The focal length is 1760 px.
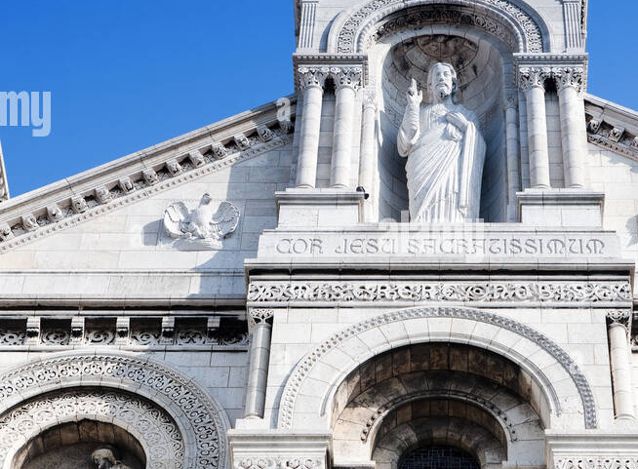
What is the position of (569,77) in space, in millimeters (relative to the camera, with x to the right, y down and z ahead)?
(4201, -2642, 29454)

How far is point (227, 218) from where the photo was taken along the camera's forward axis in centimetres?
2862

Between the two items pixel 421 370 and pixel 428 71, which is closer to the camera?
pixel 421 370

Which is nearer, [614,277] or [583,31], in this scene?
[614,277]

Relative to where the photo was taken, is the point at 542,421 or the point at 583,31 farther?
the point at 583,31

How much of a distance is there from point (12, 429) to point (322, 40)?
901cm

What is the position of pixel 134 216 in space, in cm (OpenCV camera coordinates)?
(-299, -28, 2877)

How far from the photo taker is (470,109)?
31.0 meters

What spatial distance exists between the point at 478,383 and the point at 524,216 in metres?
3.16

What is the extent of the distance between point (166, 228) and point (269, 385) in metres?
4.90

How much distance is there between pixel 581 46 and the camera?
98.1ft

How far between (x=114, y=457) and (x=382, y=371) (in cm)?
411

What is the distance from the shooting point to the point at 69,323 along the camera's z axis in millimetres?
26750

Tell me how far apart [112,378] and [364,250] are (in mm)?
4155

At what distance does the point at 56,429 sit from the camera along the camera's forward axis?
84.6ft

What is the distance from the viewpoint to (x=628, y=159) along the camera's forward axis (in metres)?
29.2

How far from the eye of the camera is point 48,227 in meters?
28.6

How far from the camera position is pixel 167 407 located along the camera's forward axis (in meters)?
25.5

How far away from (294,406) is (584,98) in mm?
8701

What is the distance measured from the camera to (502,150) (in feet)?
97.0

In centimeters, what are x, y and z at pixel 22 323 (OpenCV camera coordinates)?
(-445, 134, 2681)
